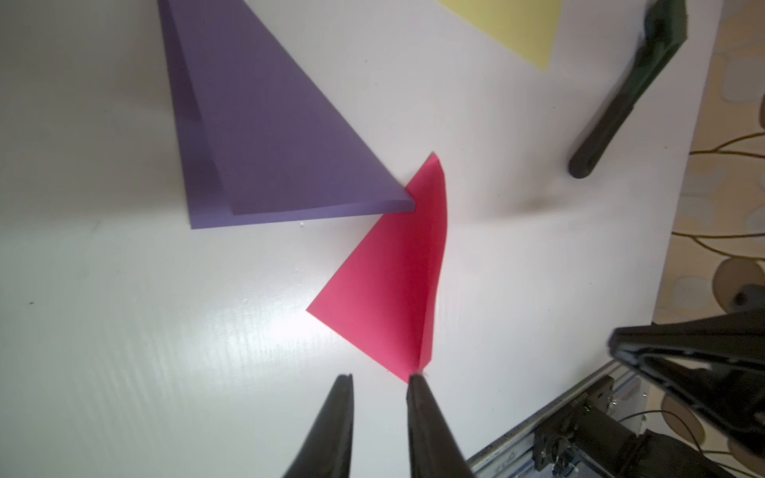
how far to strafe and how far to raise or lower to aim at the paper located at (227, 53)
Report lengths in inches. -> 3.0 inches to the left, 4.1 inches up
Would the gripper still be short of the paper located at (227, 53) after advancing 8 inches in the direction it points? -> no
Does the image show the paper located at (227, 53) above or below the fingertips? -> above
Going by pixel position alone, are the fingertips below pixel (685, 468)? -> no
